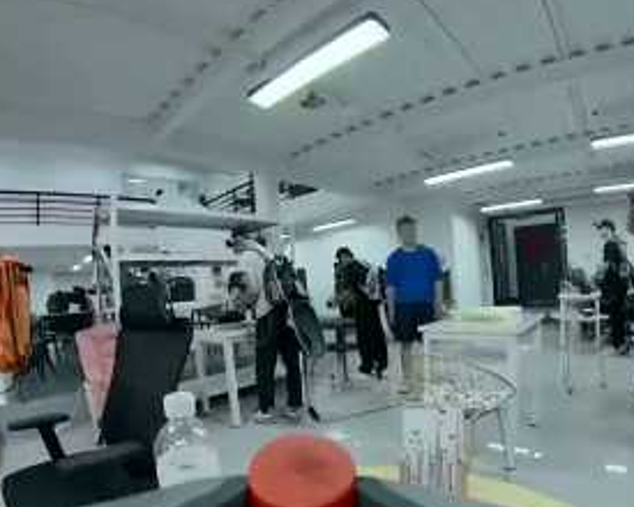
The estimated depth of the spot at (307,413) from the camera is 268.4 cm.
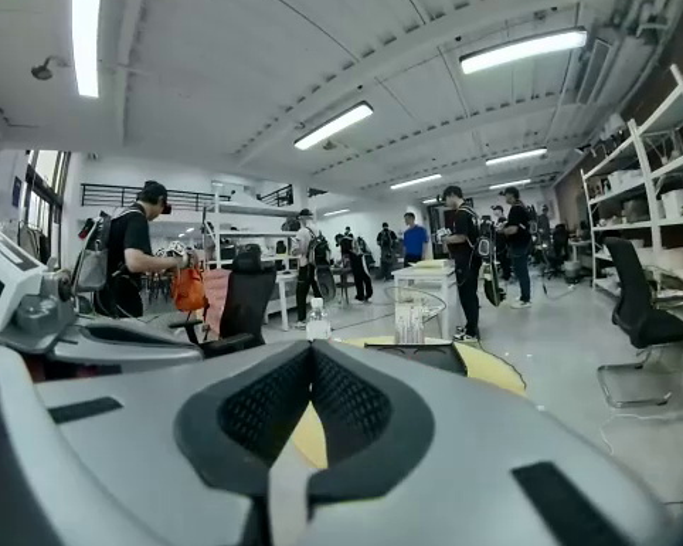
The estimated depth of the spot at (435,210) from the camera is 537.3 cm.
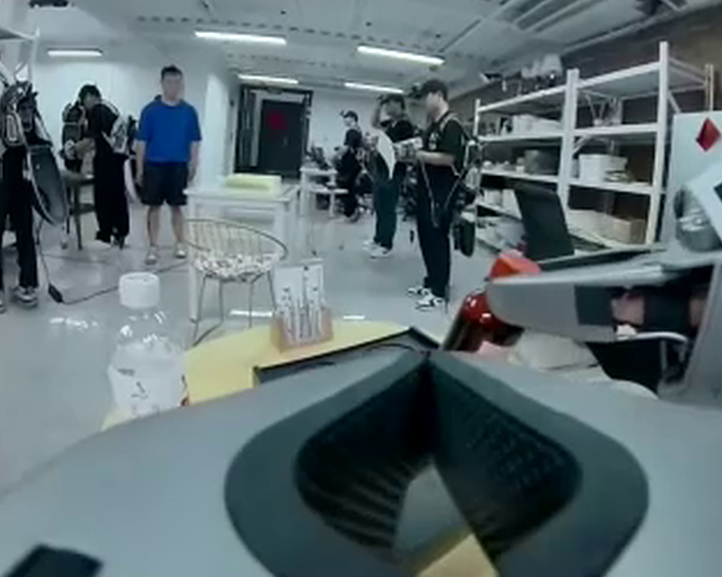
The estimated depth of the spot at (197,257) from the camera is 179.8 cm.
